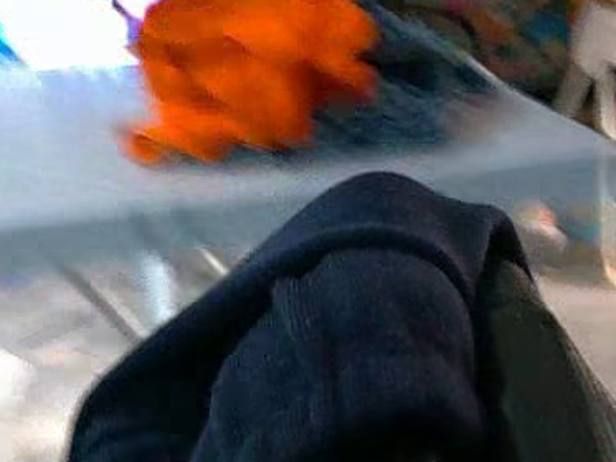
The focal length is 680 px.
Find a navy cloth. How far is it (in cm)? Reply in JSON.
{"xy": [324, 358], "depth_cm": 6.4}
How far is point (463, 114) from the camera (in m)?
0.613
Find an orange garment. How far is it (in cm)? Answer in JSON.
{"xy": [246, 51], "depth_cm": 51.5}
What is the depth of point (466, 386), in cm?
6.4
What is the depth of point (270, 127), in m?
0.540
